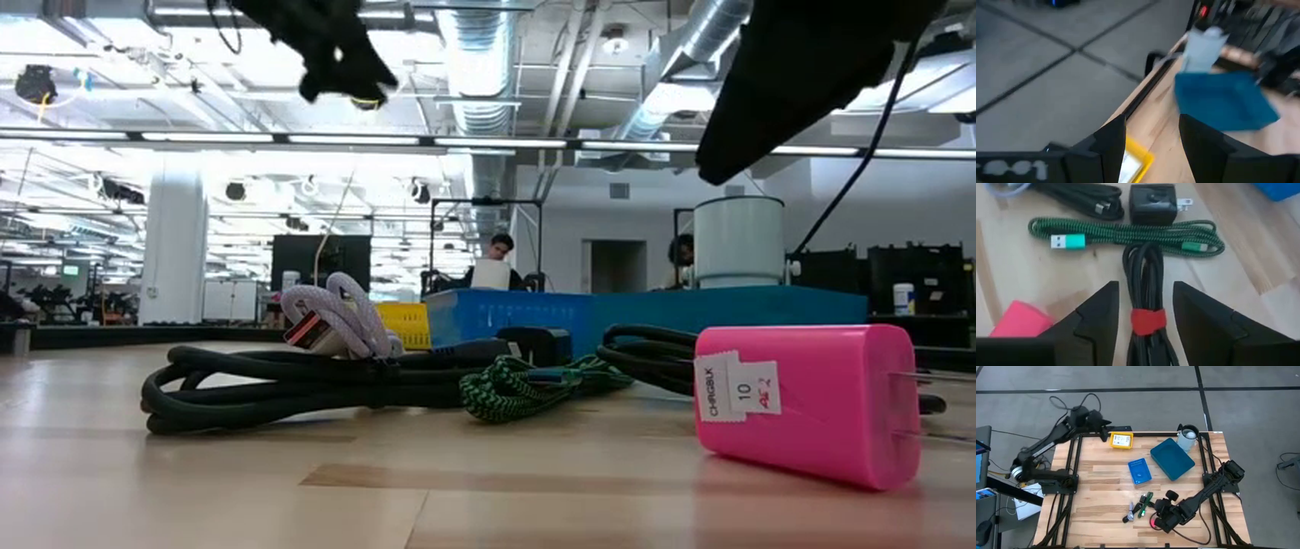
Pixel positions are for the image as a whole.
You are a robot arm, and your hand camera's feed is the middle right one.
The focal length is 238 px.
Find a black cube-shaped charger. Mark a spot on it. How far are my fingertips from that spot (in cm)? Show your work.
Where the fingertips would meet: pixel (1146, 289), depth ≈ 10.9 cm
Black cube-shaped charger: pixel (1154, 203), depth ≈ 20.3 cm
Forward = object depth - fingertip depth = 20.3 - 10.9 = 9.4 cm
Right of the fingertips ≈ 1.6 cm
Down from the fingertips ≈ -5.7 cm
Total distance = √(forward² + right² + down²) = √(9.4² + 1.6² + (-5.7)²) = 11.1 cm
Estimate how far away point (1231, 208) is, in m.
0.240
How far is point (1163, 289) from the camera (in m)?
0.212
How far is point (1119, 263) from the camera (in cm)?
21.7
